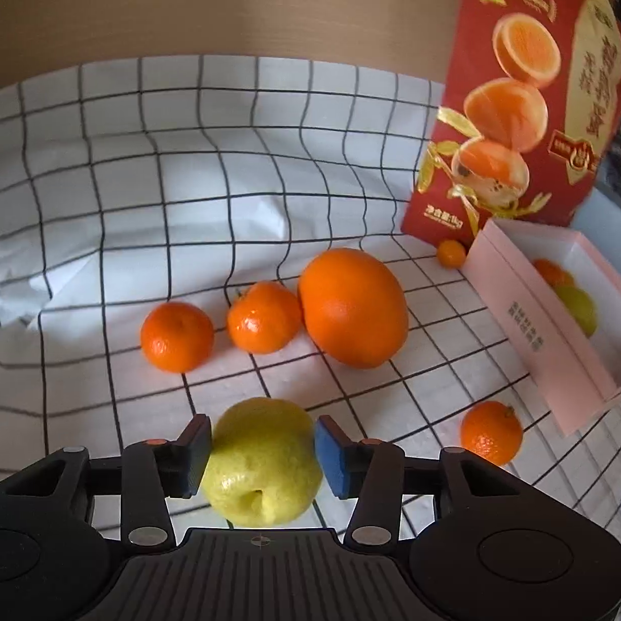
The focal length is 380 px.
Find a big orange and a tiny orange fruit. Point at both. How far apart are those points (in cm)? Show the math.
Big orange: pixel (355, 307), depth ~ 21.6 cm
Tiny orange fruit: pixel (177, 332), depth ~ 22.1 cm
Difference across the image ~ 10.5 cm
Depth difference = 22.1 - 21.6 = 0.5 cm
Total distance = sqrt(difference across the image**2 + depth difference**2) = sqrt(10.5**2 + 0.5**2) = 10.5 cm
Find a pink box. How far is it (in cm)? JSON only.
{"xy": [580, 374], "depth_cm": 21.0}
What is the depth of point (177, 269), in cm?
26.0
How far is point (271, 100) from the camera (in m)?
0.281
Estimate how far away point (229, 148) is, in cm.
27.0
